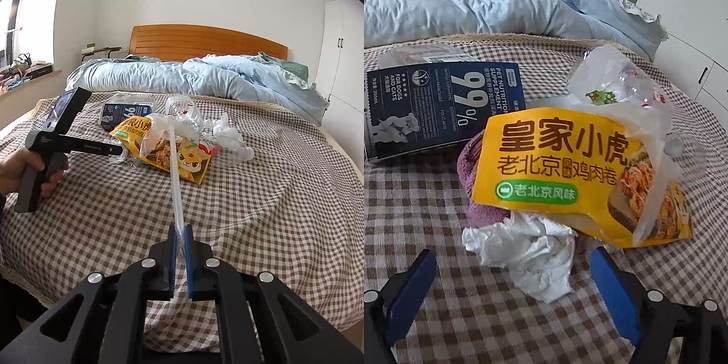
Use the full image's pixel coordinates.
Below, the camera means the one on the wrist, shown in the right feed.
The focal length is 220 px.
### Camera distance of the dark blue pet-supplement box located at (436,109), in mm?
129 mm.

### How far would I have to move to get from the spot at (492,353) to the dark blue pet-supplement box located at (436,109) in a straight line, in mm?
149 mm.

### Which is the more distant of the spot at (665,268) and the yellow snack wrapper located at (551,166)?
The spot at (665,268).

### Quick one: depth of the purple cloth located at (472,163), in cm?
12.6 cm.

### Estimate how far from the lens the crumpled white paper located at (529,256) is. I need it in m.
0.121 m.

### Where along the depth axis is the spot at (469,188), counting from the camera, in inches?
5.0 in.

